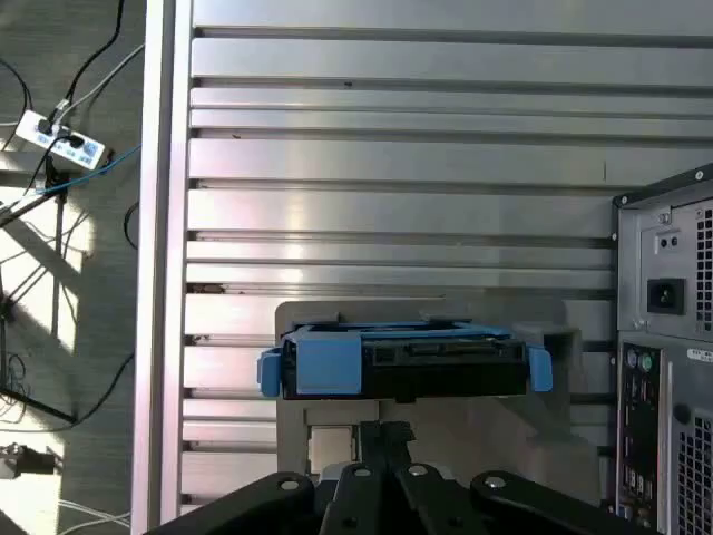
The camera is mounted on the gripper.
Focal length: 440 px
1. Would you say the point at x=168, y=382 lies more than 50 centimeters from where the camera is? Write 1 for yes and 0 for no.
0
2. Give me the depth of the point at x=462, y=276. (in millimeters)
338 millimeters
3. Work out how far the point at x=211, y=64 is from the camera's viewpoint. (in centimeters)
34.4 centimeters
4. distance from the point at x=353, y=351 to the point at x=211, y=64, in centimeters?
28.0 centimeters
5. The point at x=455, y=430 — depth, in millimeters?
316 millimeters
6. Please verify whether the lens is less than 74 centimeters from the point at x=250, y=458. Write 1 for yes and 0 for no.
1
